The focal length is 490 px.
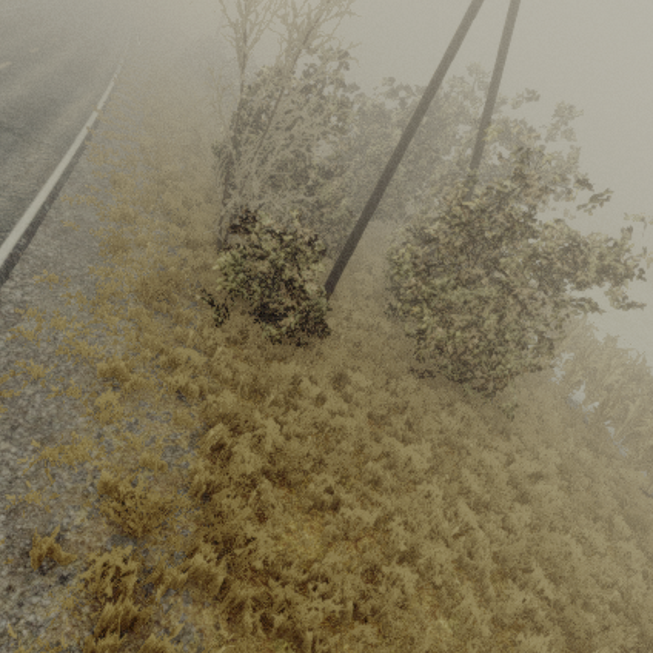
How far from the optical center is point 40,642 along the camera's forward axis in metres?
5.12

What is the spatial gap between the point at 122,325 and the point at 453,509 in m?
6.64

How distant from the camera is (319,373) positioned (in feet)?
33.4

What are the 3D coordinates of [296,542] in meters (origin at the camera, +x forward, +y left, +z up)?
(7.19, 0.36, -2.89)

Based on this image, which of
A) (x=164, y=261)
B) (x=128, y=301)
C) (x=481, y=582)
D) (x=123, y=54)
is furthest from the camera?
(x=123, y=54)

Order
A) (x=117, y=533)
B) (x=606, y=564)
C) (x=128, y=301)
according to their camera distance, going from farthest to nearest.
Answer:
(x=128, y=301)
(x=606, y=564)
(x=117, y=533)

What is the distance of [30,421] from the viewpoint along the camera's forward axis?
7.09 meters

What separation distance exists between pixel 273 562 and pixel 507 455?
587 centimetres

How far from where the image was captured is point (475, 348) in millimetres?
9772

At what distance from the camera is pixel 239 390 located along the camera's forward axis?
895 centimetres

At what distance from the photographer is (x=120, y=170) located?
52.7 ft

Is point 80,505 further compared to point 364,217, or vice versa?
point 364,217

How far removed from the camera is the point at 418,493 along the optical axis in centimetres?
825

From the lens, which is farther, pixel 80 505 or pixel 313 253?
pixel 313 253

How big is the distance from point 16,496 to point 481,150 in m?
11.1

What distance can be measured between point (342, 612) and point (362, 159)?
690 inches

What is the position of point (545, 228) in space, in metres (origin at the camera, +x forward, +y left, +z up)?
(8.68, -4.10, 1.84)

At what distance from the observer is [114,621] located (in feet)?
17.6

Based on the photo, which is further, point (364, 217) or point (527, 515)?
point (364, 217)

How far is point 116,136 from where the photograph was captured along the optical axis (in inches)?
735

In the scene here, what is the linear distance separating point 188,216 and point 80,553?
10322mm

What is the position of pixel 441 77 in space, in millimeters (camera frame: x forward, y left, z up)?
(10449, -2621, 5685)

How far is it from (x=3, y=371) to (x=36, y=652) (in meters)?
3.94
